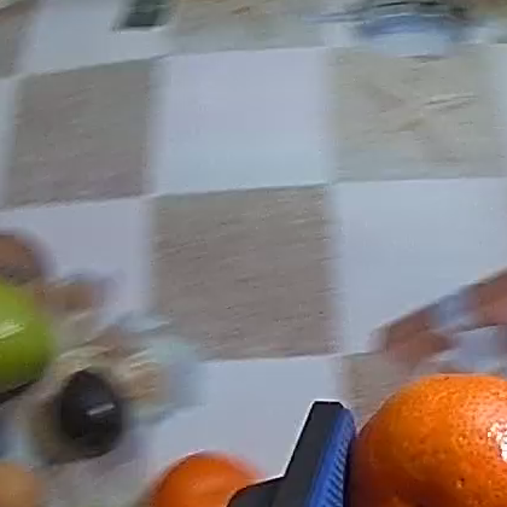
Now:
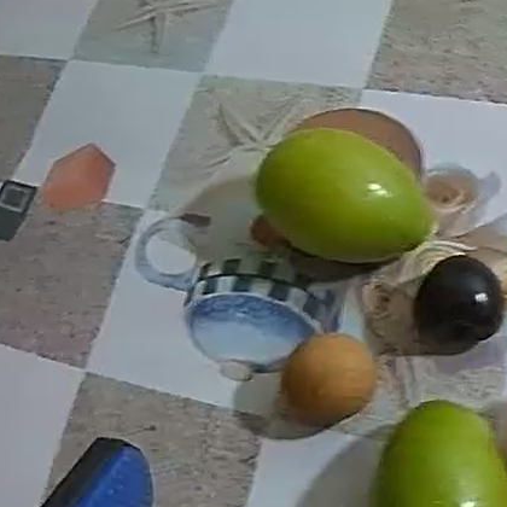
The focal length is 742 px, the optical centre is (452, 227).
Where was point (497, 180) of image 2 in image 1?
[118, 278]
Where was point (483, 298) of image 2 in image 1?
[101, 410]
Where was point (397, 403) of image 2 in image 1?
out of view
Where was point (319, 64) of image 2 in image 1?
out of view
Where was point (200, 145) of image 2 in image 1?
out of view
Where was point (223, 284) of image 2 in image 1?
out of view
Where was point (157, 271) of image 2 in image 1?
out of view
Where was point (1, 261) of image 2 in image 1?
out of view
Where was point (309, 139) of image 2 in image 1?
out of view
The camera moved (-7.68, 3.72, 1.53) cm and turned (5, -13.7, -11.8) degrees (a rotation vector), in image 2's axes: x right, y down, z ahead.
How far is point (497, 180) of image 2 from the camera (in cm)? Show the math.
Same point in image 1: (118, 278)
Lens distortion: too large to triangulate
Depth ≈ 24.6 cm
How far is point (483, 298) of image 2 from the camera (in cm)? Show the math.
Same point in image 1: (101, 410)
Lens distortion: too large to triangulate
Depth ≈ 20.7 cm
